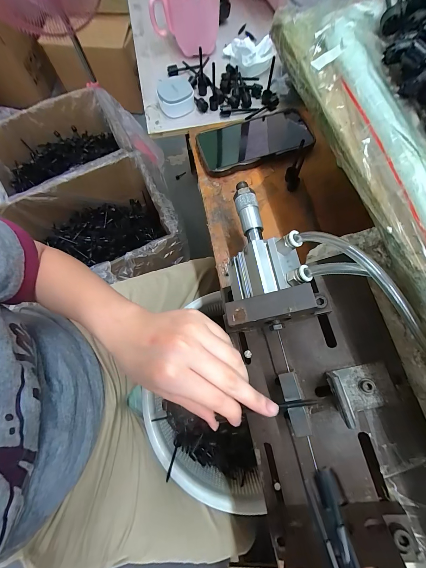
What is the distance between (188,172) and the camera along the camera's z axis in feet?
3.97

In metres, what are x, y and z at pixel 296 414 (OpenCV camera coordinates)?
(0.070, 0.109, 0.203)

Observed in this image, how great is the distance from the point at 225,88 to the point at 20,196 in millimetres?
608

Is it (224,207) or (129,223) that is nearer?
(224,207)

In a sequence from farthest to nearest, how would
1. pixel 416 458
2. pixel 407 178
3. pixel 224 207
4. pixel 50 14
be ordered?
pixel 50 14, pixel 224 207, pixel 416 458, pixel 407 178

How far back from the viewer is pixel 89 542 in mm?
321

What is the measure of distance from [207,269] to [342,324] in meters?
0.32

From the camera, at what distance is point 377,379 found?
0.21 meters

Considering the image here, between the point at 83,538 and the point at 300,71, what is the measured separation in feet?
1.97

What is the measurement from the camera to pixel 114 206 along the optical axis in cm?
82.9

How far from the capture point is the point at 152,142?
0.92 m

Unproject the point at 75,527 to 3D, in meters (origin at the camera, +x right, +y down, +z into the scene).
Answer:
(-0.181, 0.320, 0.321)

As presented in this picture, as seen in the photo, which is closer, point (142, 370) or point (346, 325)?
point (142, 370)

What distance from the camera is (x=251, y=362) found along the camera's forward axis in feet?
0.84

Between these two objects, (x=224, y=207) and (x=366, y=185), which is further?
(x=224, y=207)

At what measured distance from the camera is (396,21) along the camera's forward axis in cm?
20.8

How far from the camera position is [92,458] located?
1.150 feet

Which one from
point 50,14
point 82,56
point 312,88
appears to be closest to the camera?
point 312,88

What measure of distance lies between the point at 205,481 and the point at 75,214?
793 millimetres

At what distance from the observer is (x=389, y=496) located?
0.642ft

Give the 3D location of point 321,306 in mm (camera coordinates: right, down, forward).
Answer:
(100, 21, 224)

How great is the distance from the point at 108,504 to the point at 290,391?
32.9cm

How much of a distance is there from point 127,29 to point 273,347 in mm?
1337
